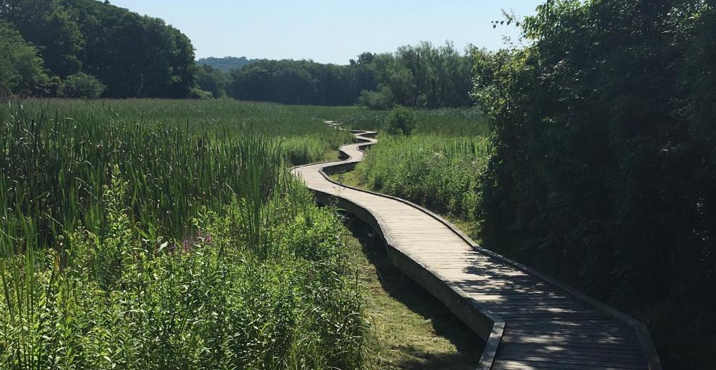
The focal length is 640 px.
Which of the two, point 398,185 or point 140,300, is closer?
point 140,300

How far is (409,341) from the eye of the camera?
6.56 m

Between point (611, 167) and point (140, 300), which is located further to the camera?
point (611, 167)

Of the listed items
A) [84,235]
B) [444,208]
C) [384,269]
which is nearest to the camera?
[84,235]

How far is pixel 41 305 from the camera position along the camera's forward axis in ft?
11.3

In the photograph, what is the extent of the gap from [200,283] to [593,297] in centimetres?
476

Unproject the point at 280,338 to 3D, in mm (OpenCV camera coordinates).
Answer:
(-560, 1104, 4629)

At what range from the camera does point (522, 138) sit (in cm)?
909

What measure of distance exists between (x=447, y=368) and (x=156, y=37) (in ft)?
217

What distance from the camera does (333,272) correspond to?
5935 mm

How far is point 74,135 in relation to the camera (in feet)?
25.0

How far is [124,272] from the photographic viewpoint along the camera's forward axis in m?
4.34

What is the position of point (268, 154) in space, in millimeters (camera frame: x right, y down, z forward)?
(-1455, -500, 10470)

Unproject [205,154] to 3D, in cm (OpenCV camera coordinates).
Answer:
(-196, -38, 824)

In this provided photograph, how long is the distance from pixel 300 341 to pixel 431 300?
3748 millimetres

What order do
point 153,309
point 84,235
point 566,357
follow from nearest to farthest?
point 153,309, point 566,357, point 84,235

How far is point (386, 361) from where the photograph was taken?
18.8 feet

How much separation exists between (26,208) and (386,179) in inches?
389

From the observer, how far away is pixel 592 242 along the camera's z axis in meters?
7.10

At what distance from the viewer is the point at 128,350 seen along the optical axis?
3426 mm

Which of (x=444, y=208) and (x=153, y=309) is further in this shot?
(x=444, y=208)

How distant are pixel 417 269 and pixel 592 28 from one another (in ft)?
11.4

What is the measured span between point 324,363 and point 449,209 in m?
8.28
